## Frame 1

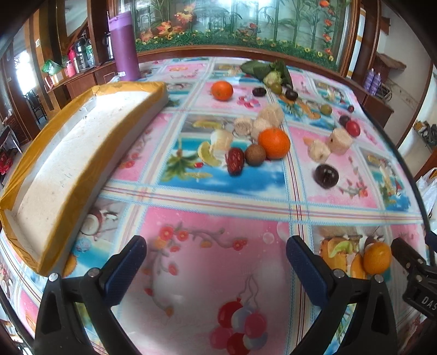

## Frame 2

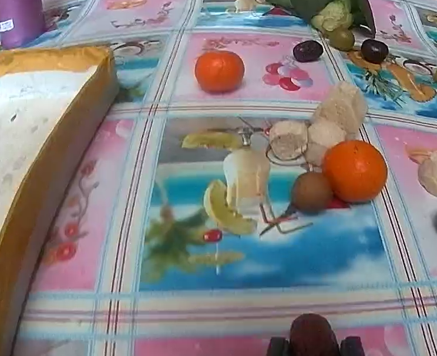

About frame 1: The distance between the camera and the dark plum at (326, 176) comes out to 144 millimetres.
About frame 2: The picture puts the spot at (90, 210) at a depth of 191 millimetres.
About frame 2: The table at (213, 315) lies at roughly 147 millimetres from the camera.
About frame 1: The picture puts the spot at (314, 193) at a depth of 150 millimetres.
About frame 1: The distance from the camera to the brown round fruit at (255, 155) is 154 millimetres.
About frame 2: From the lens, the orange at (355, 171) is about 173 millimetres away.
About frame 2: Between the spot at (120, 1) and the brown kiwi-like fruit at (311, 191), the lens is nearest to the brown kiwi-like fruit at (311, 191).
